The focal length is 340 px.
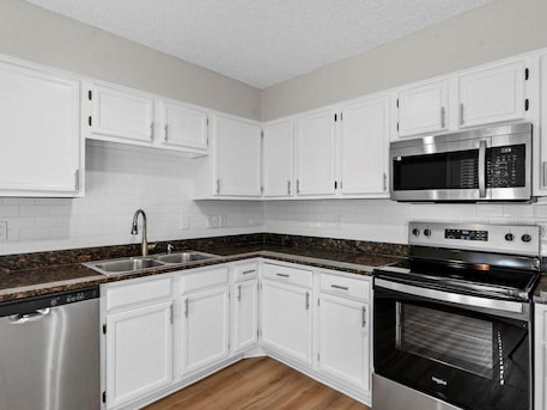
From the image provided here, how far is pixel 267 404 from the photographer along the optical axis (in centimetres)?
235

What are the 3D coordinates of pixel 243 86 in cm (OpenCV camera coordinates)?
(-30, -124, 357)

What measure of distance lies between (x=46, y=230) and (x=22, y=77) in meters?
1.00

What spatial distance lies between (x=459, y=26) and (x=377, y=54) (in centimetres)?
62

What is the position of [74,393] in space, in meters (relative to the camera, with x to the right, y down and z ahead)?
(-1.13, 1.08, 1.98)

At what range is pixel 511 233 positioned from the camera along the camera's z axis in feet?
6.98

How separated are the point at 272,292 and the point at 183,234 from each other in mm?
1021

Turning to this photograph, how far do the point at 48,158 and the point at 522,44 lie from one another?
3.03m

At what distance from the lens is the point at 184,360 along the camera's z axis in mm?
2506

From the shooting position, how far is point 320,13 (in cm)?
229

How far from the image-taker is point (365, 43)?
106 inches

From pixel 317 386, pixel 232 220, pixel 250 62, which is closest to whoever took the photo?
pixel 317 386

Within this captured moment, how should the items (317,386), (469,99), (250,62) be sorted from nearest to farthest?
(469,99) < (317,386) < (250,62)

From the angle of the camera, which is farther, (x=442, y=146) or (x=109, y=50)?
(x=109, y=50)

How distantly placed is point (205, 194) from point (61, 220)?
114cm

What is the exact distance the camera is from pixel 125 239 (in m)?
2.84

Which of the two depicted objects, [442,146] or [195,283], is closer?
[442,146]

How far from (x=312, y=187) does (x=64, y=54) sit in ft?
6.83

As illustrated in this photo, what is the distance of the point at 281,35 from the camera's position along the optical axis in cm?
260

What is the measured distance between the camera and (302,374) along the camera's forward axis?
2738mm

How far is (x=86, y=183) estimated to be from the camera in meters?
2.66

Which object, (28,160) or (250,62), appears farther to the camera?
(250,62)

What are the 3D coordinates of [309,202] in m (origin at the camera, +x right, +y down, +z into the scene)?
(0.38, -0.02, 3.48)
